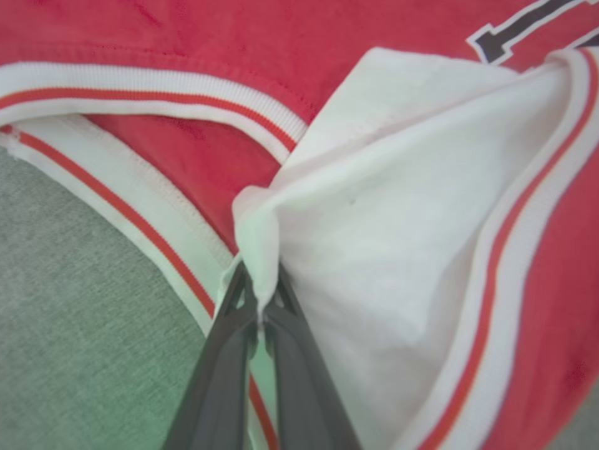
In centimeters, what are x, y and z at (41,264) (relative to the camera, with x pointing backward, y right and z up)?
(-11.1, -10.3, -1.6)

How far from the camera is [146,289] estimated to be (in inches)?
4.41

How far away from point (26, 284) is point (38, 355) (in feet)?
0.094

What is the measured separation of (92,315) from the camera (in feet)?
0.365

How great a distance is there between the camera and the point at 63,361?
110mm

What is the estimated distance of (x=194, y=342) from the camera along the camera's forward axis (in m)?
0.112

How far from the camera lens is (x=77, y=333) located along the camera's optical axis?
11.1 cm

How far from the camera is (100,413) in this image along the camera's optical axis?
0.110 metres

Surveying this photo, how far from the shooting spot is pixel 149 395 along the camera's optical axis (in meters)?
0.111

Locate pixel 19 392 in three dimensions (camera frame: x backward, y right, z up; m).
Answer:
(-0.109, -0.112, -0.068)

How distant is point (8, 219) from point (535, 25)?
0.224m

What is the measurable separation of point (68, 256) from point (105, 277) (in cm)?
1.8

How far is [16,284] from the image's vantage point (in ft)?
0.363

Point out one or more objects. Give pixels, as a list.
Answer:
- striped neckline [138, 217]
